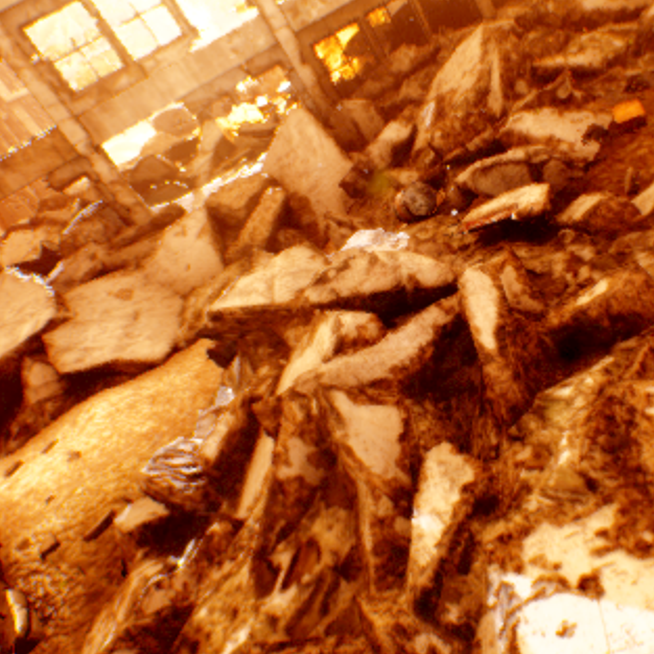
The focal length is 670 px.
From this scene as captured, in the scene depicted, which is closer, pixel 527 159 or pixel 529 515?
pixel 529 515

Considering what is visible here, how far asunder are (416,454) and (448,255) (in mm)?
3420

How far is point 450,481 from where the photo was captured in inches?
196

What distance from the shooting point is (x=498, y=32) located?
12.4 meters

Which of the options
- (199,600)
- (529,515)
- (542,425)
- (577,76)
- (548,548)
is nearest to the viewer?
(548,548)

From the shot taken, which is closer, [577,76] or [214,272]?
[577,76]

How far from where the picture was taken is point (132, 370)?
13.3 metres

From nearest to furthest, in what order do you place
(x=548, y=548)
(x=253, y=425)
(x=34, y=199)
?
1. (x=548, y=548)
2. (x=253, y=425)
3. (x=34, y=199)

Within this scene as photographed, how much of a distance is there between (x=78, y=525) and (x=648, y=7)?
458 inches

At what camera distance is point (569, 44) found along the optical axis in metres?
10.9

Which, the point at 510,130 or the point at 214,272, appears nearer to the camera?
the point at 510,130

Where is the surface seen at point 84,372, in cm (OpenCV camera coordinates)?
(-423, 78, 1342)

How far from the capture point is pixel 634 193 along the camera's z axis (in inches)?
300

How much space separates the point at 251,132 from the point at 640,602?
18.6 meters

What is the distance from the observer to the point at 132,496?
10321mm

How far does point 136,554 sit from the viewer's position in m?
8.83

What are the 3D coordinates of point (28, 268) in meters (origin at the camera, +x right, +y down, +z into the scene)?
(-7.31, -1.58, 18.77)

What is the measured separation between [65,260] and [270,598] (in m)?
13.2

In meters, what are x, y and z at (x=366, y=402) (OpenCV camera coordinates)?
(0.39, 0.63, 5.85)

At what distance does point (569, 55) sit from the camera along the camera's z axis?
399 inches

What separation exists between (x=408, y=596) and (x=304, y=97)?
1400cm

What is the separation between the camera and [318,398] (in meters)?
5.74

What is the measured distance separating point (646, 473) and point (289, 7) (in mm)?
14045
